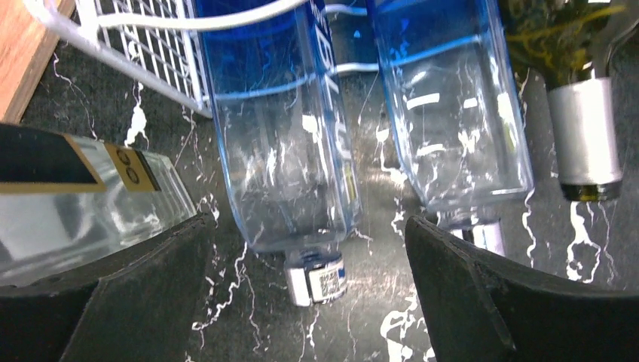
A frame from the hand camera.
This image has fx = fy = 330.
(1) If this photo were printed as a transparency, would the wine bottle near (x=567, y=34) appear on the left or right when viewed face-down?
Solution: Left
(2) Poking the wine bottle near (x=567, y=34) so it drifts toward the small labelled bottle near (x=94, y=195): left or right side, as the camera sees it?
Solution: Right
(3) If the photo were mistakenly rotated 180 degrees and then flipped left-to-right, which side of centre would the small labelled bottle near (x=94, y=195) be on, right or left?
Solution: Left
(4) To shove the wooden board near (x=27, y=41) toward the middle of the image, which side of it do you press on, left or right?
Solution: Left
